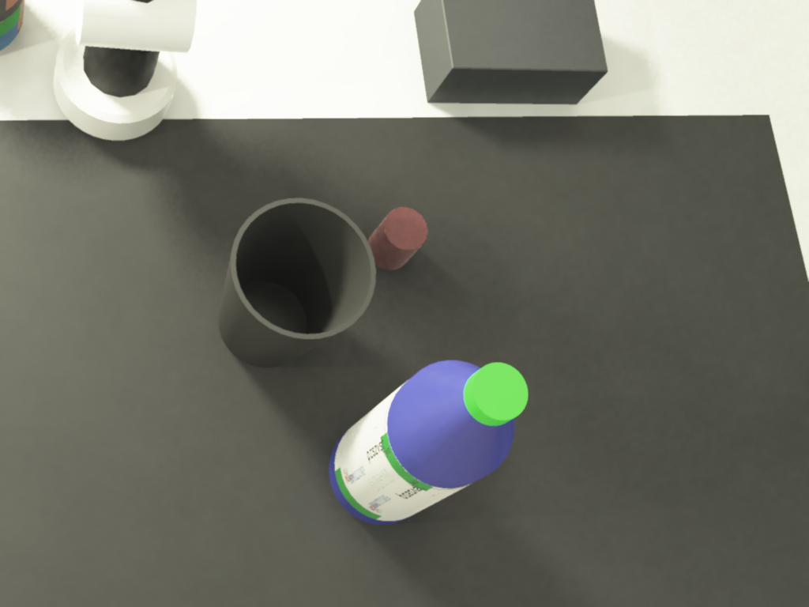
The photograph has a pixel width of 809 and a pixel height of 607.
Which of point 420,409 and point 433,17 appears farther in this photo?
point 433,17

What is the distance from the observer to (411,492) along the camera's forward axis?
790 mm

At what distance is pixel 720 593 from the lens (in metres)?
0.943

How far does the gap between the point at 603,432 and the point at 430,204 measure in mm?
199

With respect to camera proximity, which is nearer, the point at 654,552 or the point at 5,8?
the point at 5,8

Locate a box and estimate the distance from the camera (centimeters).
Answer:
[509,50], 95.8 centimeters

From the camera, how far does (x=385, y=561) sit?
87.8cm

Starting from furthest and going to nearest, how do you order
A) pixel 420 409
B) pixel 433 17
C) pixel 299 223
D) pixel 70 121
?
1. pixel 433 17
2. pixel 70 121
3. pixel 299 223
4. pixel 420 409

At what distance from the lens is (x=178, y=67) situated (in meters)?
0.940

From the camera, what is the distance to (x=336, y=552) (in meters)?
0.871

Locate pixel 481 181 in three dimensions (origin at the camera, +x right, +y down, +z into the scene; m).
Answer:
(0.055, -0.087, 0.984)

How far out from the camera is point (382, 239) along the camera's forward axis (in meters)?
0.910

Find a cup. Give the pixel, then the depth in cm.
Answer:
(294,281), 89.9 cm

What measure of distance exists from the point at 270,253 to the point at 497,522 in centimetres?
23.2

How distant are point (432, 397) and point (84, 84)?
0.322m

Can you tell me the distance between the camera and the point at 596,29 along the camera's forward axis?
0.987 metres

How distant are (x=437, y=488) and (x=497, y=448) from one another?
0.049m

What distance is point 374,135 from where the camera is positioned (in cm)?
96.9

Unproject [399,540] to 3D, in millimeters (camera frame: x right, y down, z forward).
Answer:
(-3, 152, 885)
